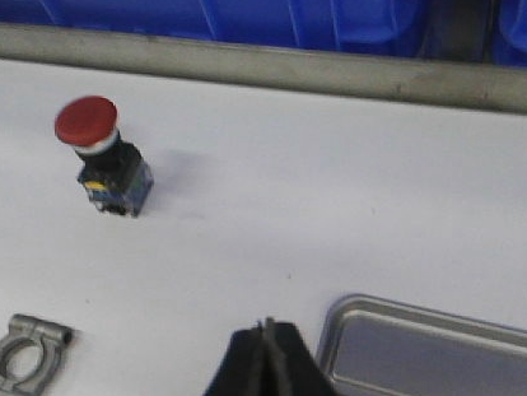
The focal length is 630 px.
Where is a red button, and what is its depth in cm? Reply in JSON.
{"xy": [84, 122], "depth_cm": 37.0}
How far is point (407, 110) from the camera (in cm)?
43.8
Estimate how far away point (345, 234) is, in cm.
38.5
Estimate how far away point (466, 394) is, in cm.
31.3
